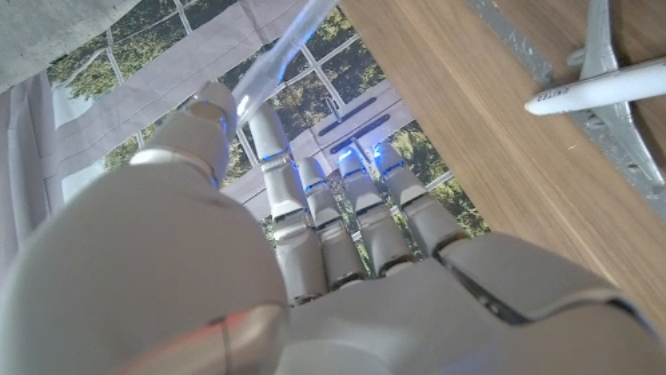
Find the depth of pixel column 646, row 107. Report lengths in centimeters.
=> 18.0
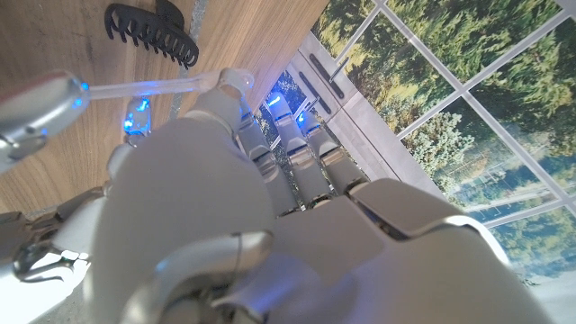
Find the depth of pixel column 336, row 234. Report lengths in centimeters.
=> 6.1
